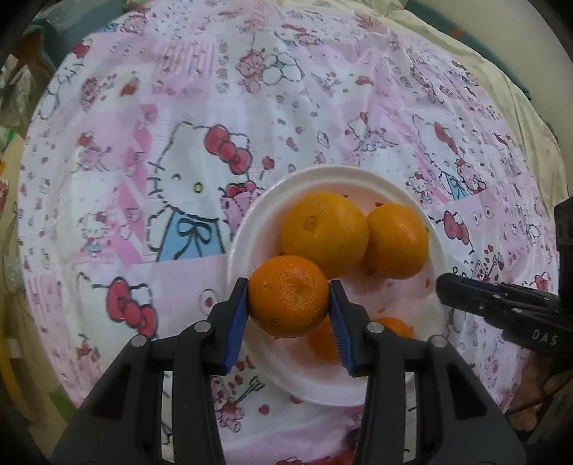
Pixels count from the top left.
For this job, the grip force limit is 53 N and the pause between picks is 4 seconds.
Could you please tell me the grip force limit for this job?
53 N
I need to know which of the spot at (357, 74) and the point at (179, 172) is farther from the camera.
The spot at (357, 74).
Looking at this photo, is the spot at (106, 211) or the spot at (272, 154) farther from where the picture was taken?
The spot at (272, 154).
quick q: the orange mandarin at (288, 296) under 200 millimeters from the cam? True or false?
True.
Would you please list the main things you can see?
Orange fruits, a plate, a patterned cloth and black gripper parts.
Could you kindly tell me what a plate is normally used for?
Holding or serving food.
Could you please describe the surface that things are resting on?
They are resting on a light pink cloth printed with cherries, flowers and cartoon figures.
